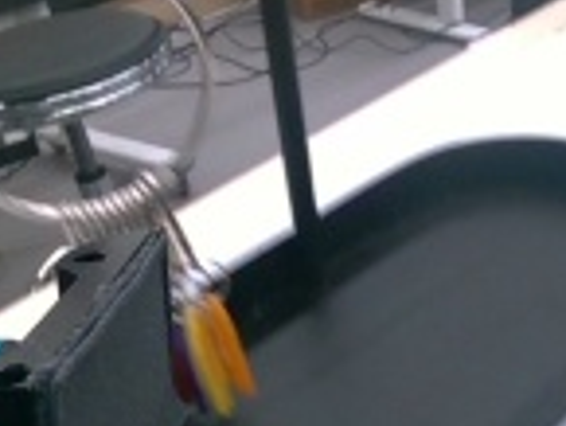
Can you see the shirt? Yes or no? no
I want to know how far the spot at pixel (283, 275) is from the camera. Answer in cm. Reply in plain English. 40.2cm or so.
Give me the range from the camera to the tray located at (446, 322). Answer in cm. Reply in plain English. It's 37.5cm away.
